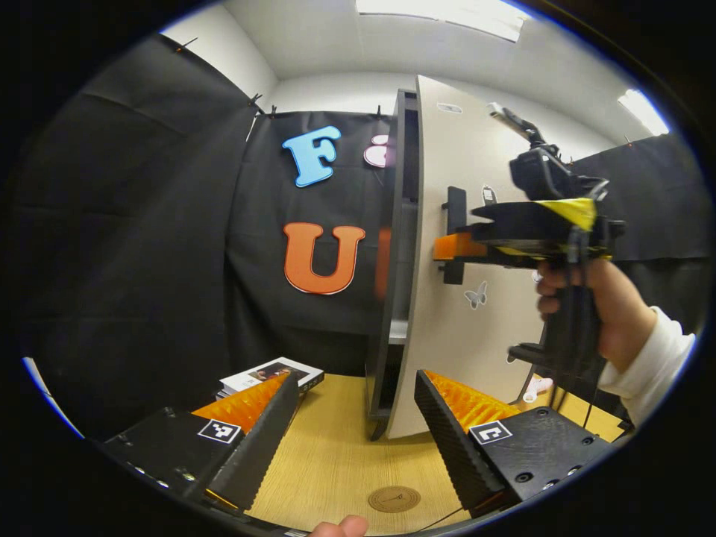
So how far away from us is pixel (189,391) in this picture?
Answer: Approx. 57.2 centimeters.
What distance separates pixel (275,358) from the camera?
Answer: Approx. 82.9 centimeters.
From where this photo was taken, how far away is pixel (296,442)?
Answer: Approx. 38.4 centimeters.
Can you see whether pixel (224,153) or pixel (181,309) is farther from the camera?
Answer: Pixel (224,153).
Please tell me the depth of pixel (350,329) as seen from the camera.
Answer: Approx. 81.4 centimeters.
